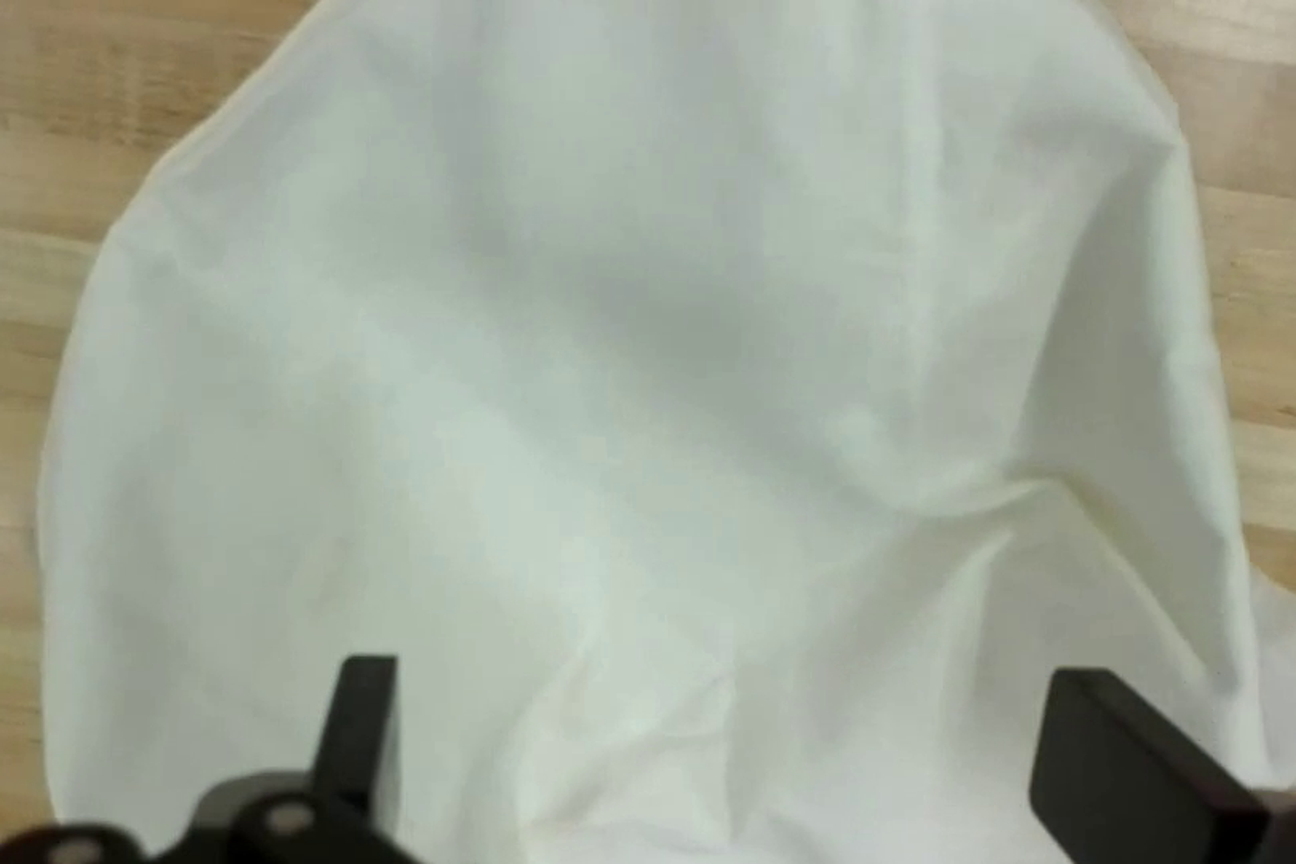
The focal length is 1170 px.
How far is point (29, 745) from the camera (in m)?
0.410
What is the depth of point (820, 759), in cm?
27.7
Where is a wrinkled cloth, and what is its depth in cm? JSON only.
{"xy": [636, 401], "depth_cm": 26.7}
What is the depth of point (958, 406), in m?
0.225
